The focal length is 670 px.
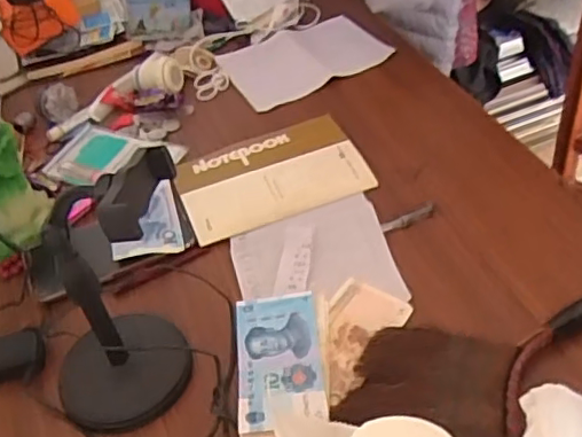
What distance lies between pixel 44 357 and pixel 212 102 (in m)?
0.408

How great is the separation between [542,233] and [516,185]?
6.8 cm

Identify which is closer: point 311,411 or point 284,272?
point 311,411

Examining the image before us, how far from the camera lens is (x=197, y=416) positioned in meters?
0.542

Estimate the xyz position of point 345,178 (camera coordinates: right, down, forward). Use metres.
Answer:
(0.059, -0.043, 0.722)

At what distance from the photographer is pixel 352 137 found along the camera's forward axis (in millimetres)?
765

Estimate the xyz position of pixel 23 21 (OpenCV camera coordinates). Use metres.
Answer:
(-0.360, -0.265, 0.910)

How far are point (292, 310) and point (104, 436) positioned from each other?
0.614 ft

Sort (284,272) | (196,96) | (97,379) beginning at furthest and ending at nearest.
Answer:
(196,96) → (284,272) → (97,379)

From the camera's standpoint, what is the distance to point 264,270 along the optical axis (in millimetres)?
639

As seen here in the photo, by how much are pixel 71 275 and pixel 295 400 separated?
0.196m

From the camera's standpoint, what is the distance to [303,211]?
699 millimetres

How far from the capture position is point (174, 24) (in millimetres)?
961

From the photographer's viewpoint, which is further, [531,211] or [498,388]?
[531,211]

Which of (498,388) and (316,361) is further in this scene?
(316,361)

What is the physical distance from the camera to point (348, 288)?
0.613 meters

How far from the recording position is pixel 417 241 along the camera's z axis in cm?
65.5

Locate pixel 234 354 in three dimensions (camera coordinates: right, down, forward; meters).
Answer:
(-0.049, 0.119, 0.579)

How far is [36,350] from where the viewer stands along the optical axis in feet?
1.922

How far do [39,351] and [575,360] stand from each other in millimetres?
458

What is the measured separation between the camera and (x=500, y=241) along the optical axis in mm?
647

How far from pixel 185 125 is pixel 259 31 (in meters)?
0.217

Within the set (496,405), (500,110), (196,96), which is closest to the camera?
(496,405)
